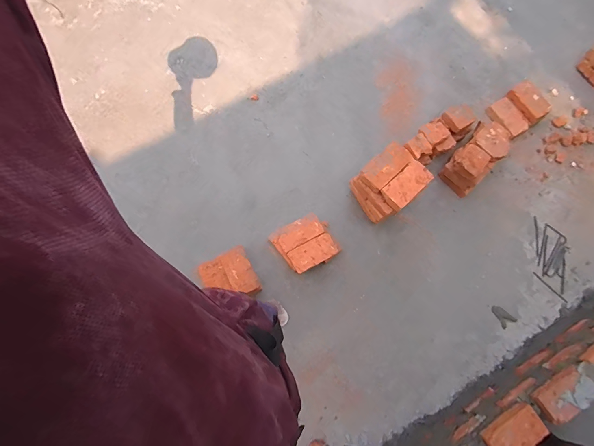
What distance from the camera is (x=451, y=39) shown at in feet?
5.560

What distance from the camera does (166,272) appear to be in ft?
0.845

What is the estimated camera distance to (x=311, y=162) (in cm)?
152.0

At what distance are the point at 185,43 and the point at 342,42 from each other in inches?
32.63

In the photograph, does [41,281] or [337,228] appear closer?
[41,281]

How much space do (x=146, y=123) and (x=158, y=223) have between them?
1.732 ft

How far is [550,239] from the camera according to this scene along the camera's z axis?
57.58 inches

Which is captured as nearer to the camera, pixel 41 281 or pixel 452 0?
pixel 41 281

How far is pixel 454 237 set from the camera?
1495 millimetres

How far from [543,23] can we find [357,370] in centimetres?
216.6

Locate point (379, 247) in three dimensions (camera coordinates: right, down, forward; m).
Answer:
(0.357, 0.105, 1.378)

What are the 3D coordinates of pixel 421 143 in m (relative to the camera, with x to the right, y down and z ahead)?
(0.557, -0.355, 1.418)

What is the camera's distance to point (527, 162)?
1556 millimetres

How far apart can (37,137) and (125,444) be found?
164mm

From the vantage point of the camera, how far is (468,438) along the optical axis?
3.513 feet

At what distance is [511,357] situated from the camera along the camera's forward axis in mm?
1331

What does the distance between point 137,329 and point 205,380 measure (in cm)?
6.5

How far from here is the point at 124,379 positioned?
0.511ft

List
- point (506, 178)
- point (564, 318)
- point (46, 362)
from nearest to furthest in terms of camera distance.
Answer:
point (46, 362) < point (564, 318) < point (506, 178)

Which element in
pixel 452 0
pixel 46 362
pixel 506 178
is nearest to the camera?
pixel 46 362

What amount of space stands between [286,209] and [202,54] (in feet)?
3.091

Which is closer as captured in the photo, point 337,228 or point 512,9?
point 337,228

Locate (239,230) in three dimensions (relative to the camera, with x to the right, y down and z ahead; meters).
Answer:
(-0.260, 0.036, 1.437)
